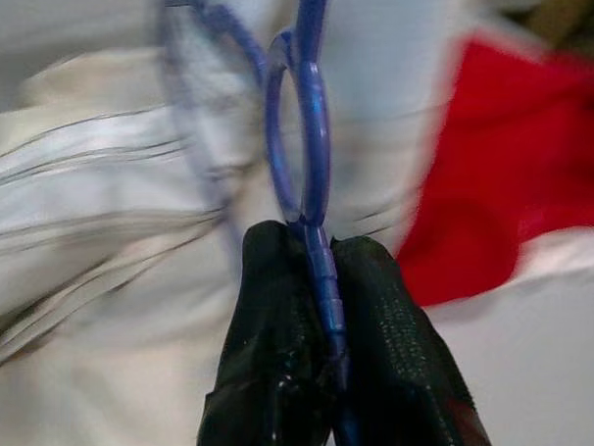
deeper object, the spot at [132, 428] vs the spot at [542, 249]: spot at [542, 249]
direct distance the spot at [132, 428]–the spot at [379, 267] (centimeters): 15
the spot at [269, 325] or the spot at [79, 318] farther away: spot at [79, 318]
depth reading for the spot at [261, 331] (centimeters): 6
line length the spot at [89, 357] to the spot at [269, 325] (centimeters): 16
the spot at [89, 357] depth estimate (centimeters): 18
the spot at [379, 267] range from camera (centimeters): 8
